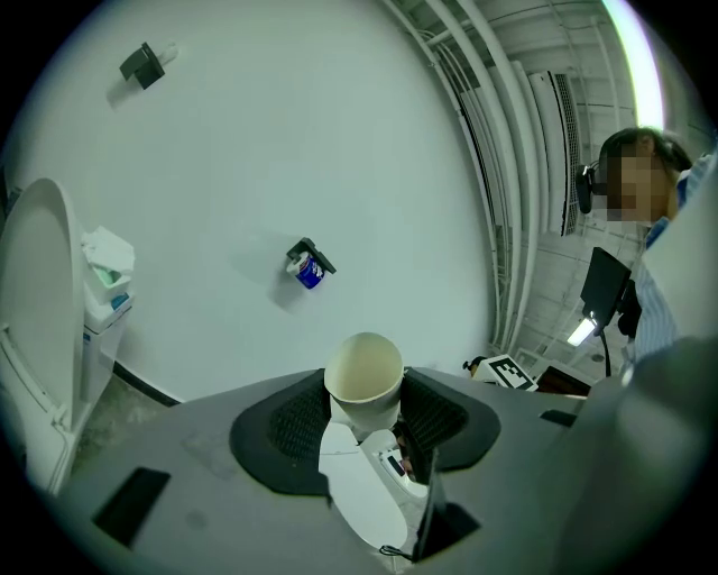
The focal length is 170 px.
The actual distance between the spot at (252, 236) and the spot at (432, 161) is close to 109.1cm.
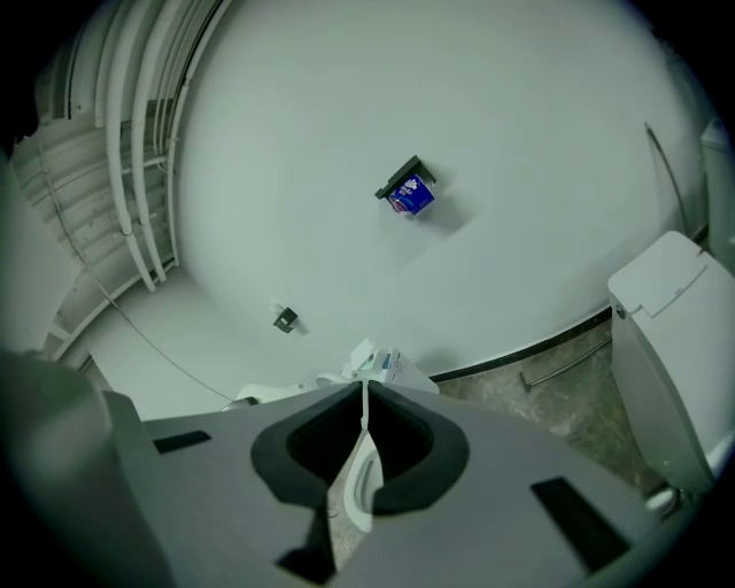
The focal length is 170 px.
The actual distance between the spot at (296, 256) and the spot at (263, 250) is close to 25.4cm.
